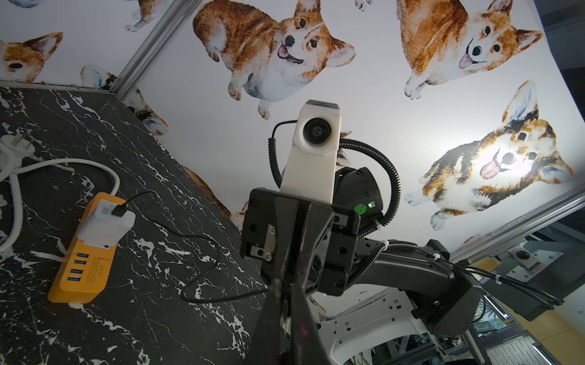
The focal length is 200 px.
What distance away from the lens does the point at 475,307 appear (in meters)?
0.30

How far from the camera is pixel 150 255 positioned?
0.40 meters

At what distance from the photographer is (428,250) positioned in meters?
0.36

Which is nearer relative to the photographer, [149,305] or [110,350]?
[110,350]

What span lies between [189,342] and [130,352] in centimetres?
9.6

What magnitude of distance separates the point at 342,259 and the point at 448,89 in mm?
580

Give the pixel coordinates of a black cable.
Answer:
(196, 237)

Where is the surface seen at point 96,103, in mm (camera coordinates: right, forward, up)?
(-465, 501, 171)

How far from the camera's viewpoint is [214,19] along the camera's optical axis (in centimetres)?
55.2

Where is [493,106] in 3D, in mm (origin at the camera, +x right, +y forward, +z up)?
(528, 520, 169)

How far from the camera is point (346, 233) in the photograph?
6.81 inches

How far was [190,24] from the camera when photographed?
1.834ft

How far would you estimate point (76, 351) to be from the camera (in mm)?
256

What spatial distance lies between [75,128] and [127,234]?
24.2 centimetres

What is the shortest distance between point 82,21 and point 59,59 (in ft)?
0.31

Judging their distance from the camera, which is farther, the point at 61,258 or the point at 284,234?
the point at 61,258

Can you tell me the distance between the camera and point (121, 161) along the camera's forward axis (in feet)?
1.52

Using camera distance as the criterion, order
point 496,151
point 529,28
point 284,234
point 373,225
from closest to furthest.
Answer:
point 284,234, point 373,225, point 529,28, point 496,151
